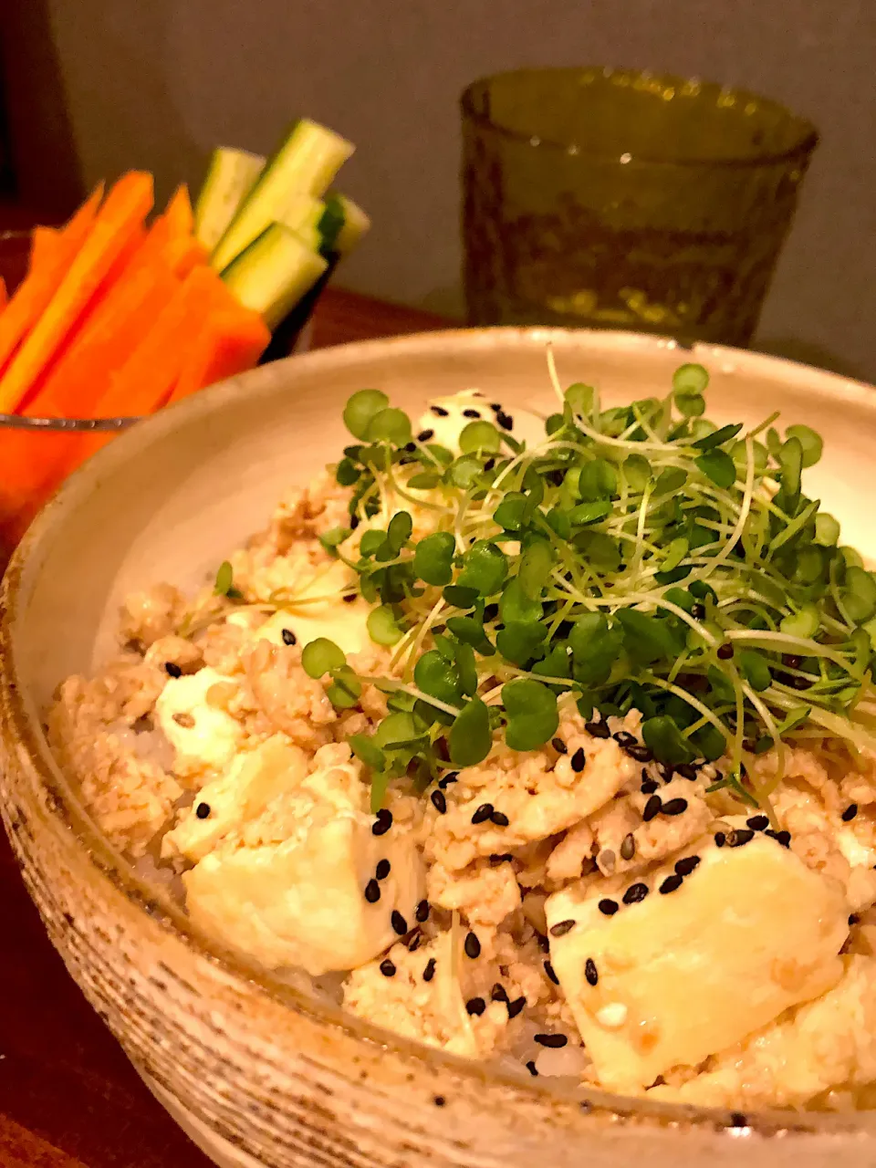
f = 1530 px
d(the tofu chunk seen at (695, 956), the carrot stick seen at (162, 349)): 6.5 inches
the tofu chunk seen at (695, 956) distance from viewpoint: 8.3 inches
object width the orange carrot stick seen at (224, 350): 0.5 inches
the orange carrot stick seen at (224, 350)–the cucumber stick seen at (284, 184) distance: 2.2 inches
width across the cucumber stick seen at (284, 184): 0.5 inches
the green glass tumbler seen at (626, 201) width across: 3.0 inches
